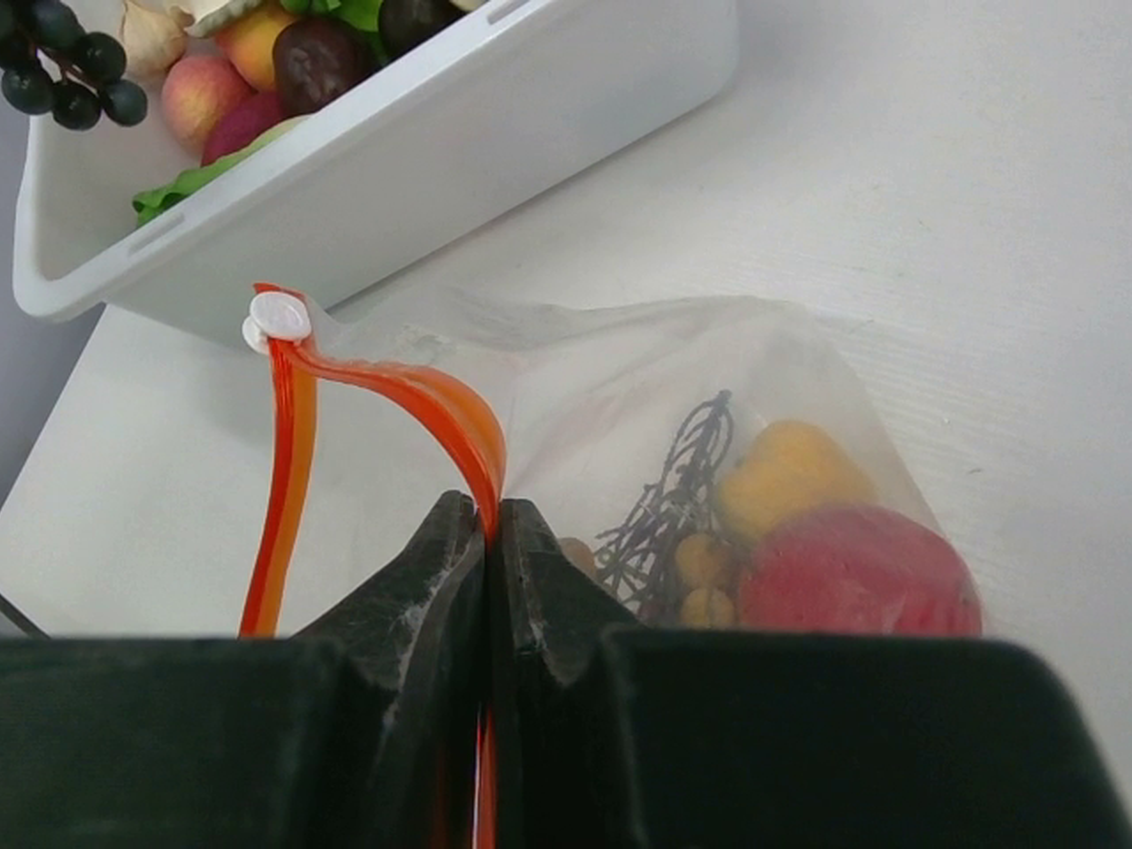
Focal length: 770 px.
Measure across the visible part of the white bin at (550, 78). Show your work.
Real span ~ 40.1 cm
Opposite edges: (14, 263), (727, 79)
Span in the image = sqrt((727 - 14)**2 + (263 - 79)**2) = 736 px
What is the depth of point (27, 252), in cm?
41.8
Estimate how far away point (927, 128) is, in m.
0.368
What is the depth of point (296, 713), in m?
0.038
